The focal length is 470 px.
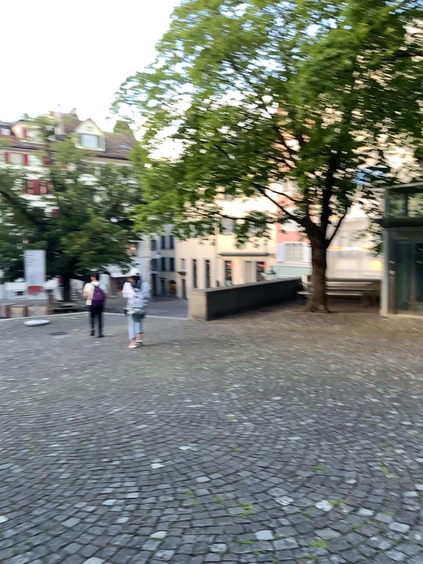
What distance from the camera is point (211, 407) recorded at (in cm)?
468

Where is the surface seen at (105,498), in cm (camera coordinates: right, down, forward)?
(-63, 134, 284)

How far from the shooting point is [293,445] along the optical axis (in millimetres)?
3557

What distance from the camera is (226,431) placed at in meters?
3.94

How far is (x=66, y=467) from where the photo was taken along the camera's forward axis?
336cm

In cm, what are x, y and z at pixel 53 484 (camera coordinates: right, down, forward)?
(-103, 136, 308)

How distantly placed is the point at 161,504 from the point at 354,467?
4.23 feet

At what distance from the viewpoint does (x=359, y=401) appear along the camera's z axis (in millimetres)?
4594

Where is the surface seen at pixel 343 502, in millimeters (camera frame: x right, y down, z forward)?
(743, 1265, 2635)

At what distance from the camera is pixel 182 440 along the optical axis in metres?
3.77

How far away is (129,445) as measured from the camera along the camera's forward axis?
3.73 meters

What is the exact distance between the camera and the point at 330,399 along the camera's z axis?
4.74m

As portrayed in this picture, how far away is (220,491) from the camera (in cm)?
284

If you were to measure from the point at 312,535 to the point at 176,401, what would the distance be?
2.77 m
